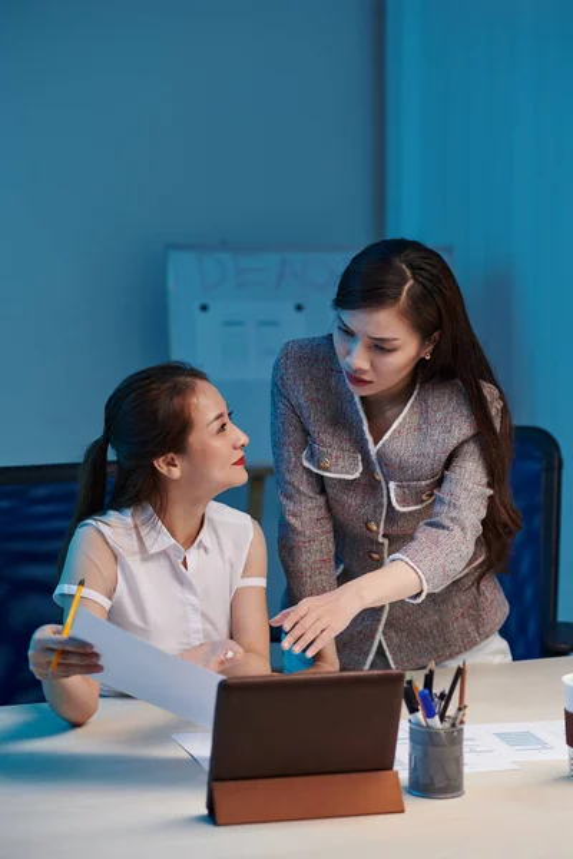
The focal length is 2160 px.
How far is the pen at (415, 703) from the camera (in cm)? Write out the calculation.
Edge pixels: (408, 680), (419, 725)
Physical size across the view ≈ 6.6 cm
Apparent size = sqrt((419 - 408)^2 + (725 - 680)^2) = 46 px
Distance = focal length * physical size / apparent size = 2160 * 6.6 / 46 = 309.9 cm
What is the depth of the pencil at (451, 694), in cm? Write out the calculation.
Edge pixels: (461, 666), (440, 720)
Physical size across the view ≈ 8.2 cm
Apparent size = sqrt((461 - 440)^2 + (720 - 666)^2) = 58 px
Distance = focal length * physical size / apparent size = 2160 * 8.2 / 58 = 305.4 cm
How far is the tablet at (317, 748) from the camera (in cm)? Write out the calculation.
Edge pixels: (211, 748), (396, 748)
Physical size across the view ≈ 25.5 cm
Apparent size = 396 - 211 = 185 px
Distance = focal length * physical size / apparent size = 2160 * 25.5 / 185 = 297.7 cm
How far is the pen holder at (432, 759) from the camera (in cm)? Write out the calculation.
Edge pixels: (435, 727), (435, 799)
Physical size across the view ≈ 10.0 cm
Apparent size = 799 - 727 = 72 px
Distance = focal length * physical size / apparent size = 2160 * 10.0 / 72 = 300.0 cm
